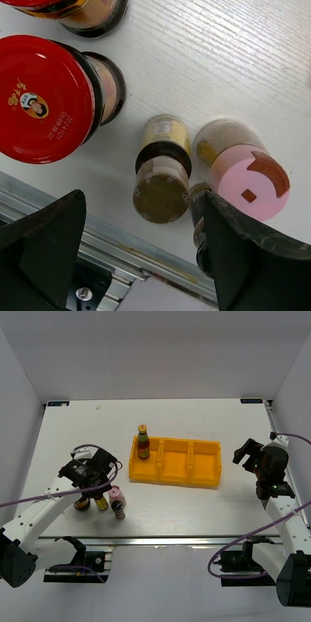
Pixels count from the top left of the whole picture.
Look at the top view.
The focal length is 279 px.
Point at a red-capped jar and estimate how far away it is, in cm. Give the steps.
Pixel: (32, 99)
Endpoints: (27, 162), (58, 43)
Apparent span = √((58 − 27)² + (162 − 43)²) = 123 px
Real span ≈ 6.4 cm
Depth = focal length × real span / apparent span = 279 × 6.4 / 123 = 14.5 cm
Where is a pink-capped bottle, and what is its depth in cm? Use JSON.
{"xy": [250, 185], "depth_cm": 17.7}
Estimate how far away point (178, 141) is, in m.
0.181
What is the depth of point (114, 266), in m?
0.333
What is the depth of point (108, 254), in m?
0.333
